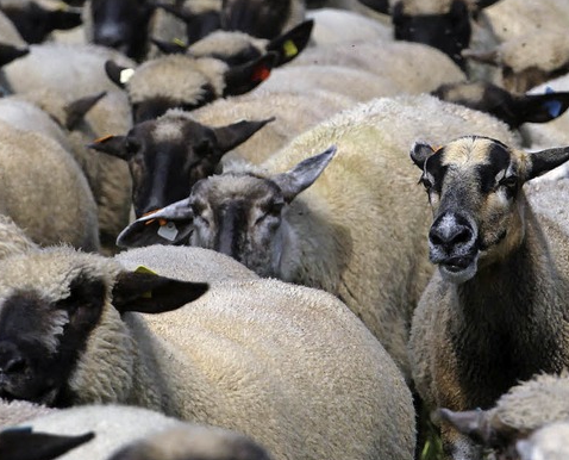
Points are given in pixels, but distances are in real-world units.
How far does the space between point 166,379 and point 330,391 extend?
111cm

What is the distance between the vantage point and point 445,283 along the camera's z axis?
12.9 metres

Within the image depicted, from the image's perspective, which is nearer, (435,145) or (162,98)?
(435,145)

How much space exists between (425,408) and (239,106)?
3.26m

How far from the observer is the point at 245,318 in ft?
36.3

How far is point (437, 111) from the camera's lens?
51.5ft

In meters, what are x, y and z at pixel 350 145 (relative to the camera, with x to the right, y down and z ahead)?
(0.29, -0.37, 15.15)

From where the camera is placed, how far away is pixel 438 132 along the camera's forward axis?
50.2 ft

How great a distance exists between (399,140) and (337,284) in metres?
1.00

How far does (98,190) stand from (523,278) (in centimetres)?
746

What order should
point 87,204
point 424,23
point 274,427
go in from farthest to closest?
point 424,23
point 87,204
point 274,427

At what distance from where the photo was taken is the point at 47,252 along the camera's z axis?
10111mm

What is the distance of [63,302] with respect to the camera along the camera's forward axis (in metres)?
9.65

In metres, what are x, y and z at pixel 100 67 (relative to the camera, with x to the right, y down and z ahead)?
(-1.22, -1.08, 22.78)

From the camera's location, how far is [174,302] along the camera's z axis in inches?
389

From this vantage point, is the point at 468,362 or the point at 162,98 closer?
the point at 468,362

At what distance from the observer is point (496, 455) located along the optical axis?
8425 mm

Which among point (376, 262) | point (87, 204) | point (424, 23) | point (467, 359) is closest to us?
point (467, 359)

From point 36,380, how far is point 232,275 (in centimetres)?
314

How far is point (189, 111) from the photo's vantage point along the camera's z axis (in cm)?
1829

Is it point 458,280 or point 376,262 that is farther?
point 376,262

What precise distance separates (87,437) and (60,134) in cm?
1117

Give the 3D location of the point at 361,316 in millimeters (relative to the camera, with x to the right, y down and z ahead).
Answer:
(322, 362, 14369)
